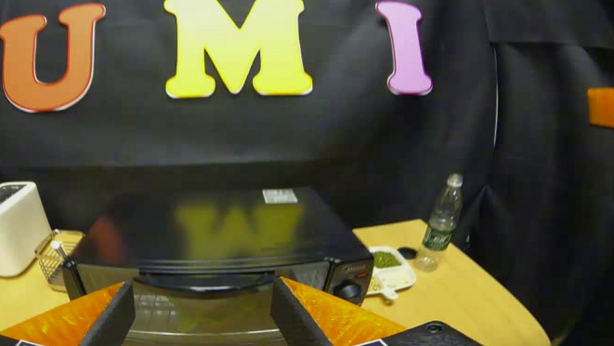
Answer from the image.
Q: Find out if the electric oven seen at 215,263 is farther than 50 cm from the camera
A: no
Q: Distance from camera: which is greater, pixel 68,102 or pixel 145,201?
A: pixel 68,102
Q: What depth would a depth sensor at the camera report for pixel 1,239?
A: approximately 27.8 cm
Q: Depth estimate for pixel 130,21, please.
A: approximately 46.8 cm
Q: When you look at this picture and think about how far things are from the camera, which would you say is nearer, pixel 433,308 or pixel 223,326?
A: pixel 223,326
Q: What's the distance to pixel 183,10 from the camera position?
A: approximately 50.3 cm
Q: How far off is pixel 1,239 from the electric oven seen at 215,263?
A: approximately 40.5 cm
